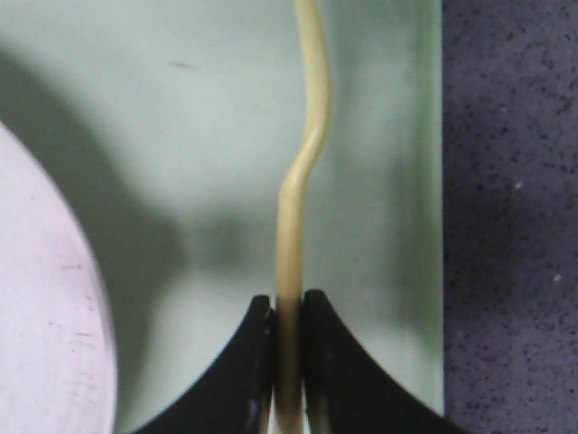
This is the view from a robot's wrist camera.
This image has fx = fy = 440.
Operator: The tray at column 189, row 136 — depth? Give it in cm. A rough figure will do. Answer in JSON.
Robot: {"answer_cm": 15}
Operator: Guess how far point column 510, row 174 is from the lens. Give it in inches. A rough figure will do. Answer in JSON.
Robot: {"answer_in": 6}
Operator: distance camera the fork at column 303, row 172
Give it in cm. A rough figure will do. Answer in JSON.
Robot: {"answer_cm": 14}
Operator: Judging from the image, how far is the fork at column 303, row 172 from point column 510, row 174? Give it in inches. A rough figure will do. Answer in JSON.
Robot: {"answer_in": 3}
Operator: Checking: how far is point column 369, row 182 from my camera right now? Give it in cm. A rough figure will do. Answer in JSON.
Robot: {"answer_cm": 15}
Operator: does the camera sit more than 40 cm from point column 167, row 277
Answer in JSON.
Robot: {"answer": false}
